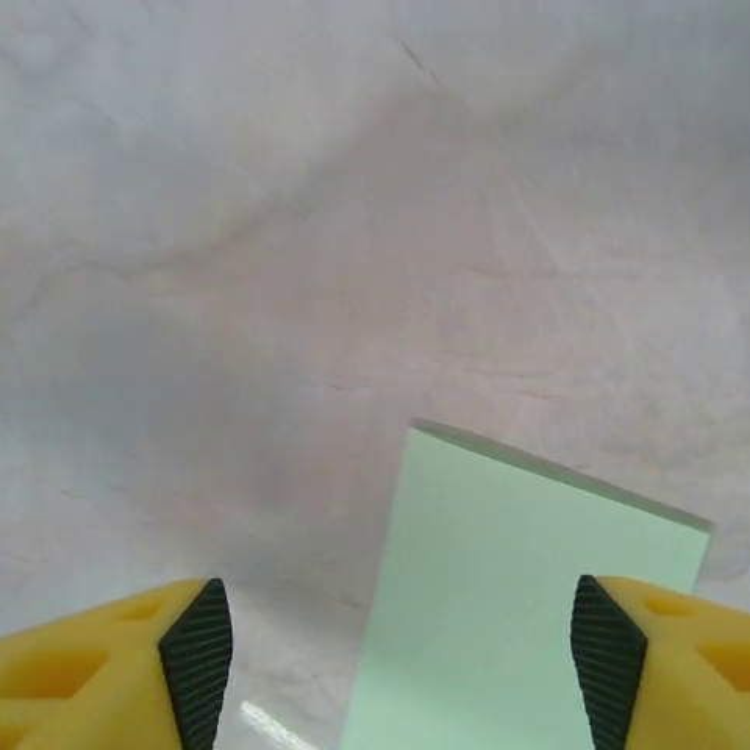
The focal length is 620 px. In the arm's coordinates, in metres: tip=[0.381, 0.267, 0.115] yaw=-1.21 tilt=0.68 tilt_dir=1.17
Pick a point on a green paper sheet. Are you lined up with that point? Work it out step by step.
Green paper sheet: pixel (497, 530)
Going straight down, the gripper lands at: (576, 490)
Gap right in the image ≈ -0.025 m
Gap up in the image ≈ -0.016 m
Image right, in the arm's axes = (cos(yaw), sin(yaw)) = (cos(-1.21), sin(-1.21)) = (0.353, -0.936)
Image up, in the arm's axes = (-sin(yaw), cos(yaw)) = (0.936, 0.353)
Move = gap right × image right + gap up × image up = -0.025 × (0.353, -0.936) + (-0.016) × (0.936, 0.353) = (-0.024, 0.018) m
New position = tip + move = (0.381, 0.267) + (-0.024, 0.018) = (0.357, 0.285) m
Distance to move = √((-0.024)² + 0.018²) = 0.030 m
Lined up (within 0.02 m)? 0.030 ≥ 0.02, so no
